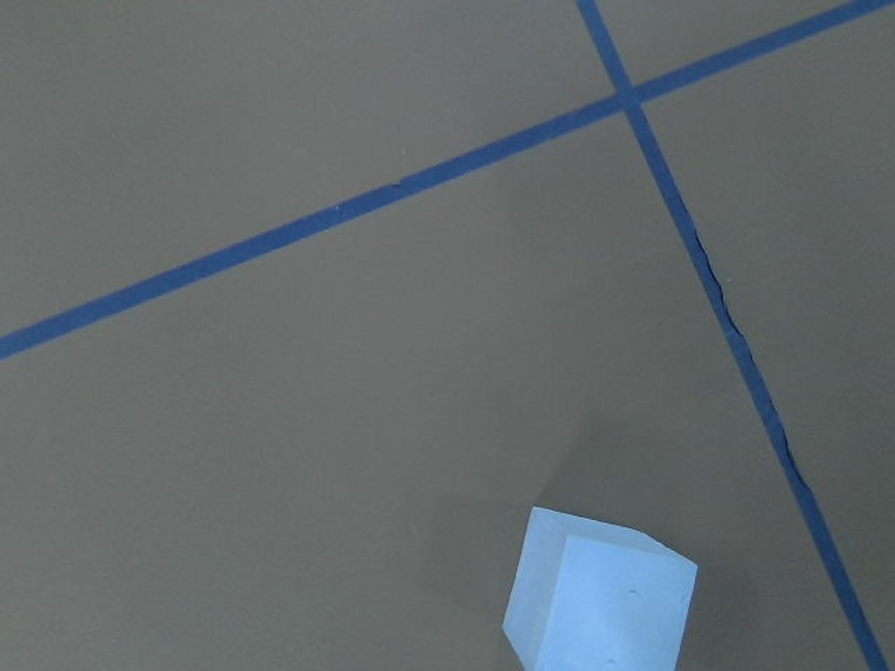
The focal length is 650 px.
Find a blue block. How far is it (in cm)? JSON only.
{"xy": [602, 594], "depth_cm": 27.5}
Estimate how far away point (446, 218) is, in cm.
33.8
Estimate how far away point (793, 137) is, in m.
0.364
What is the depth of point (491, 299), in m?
0.340
